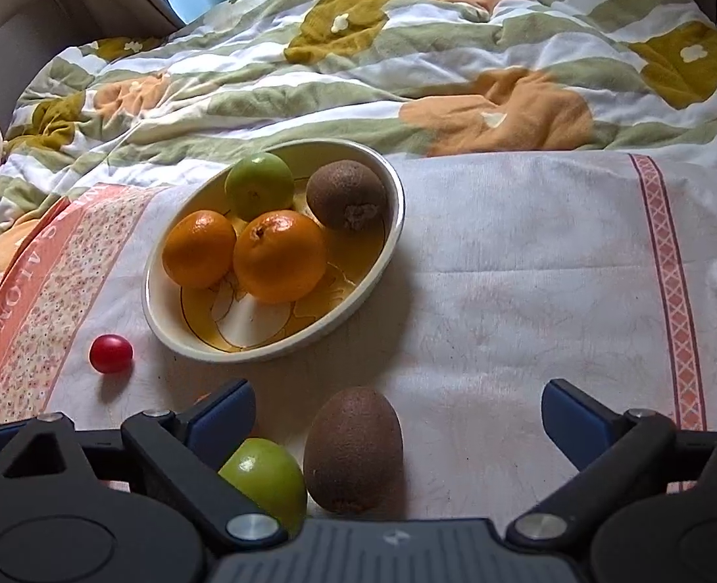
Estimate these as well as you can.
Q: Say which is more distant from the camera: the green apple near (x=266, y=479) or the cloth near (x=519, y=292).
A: the cloth
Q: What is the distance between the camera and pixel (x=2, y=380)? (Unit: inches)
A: 15.3 inches
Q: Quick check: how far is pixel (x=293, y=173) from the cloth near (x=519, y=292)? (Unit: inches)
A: 8.4 inches
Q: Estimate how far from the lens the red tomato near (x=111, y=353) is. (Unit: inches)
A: 13.1 inches
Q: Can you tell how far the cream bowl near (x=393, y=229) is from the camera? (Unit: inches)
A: 11.6 inches
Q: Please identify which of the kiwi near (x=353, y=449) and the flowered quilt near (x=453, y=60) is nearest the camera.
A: the kiwi
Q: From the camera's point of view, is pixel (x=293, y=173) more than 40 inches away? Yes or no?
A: no
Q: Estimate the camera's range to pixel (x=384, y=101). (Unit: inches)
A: 29.3 inches
